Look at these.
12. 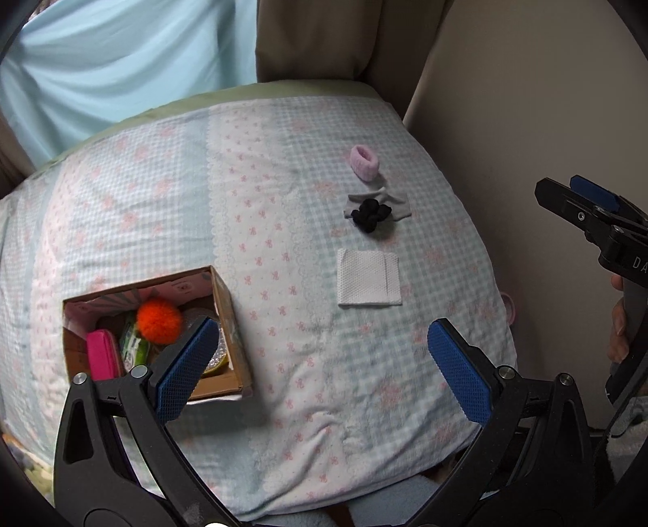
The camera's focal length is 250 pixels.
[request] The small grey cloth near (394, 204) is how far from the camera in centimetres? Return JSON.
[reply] {"estimate_cm": 49.0}
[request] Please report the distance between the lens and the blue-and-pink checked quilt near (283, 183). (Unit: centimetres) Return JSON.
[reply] {"estimate_cm": 49.3}
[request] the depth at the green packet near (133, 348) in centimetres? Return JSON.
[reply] {"estimate_cm": 29.0}
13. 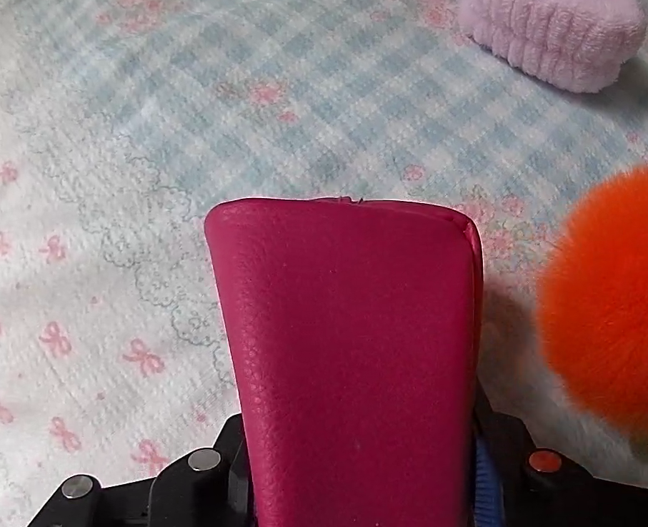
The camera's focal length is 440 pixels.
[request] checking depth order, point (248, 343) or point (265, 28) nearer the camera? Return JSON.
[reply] {"estimate": "point (248, 343)"}
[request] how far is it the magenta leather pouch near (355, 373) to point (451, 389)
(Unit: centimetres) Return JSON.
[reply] {"estimate_cm": 2.0}
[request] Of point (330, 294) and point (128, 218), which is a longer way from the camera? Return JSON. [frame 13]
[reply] {"estimate": "point (128, 218)"}
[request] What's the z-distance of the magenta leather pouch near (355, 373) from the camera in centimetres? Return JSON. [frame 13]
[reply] {"estimate_cm": 8.1}
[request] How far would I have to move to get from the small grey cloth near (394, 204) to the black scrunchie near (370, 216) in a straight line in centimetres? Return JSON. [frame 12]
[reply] {"estimate_cm": 8.7}
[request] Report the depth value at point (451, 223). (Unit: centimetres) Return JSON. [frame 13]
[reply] {"estimate_cm": 8.9}
